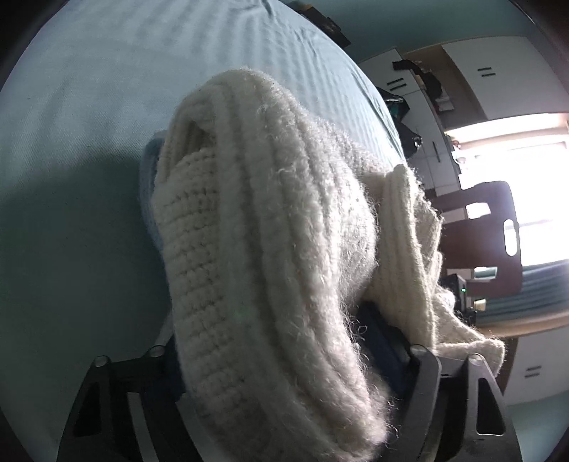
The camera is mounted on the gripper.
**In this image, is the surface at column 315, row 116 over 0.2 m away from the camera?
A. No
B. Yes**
B. Yes

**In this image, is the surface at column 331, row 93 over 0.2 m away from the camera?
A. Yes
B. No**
A. Yes

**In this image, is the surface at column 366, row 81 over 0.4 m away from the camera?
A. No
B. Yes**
B. Yes

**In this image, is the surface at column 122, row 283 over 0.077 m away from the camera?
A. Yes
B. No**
A. Yes

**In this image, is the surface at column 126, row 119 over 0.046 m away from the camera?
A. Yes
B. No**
A. Yes

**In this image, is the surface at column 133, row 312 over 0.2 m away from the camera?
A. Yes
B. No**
B. No

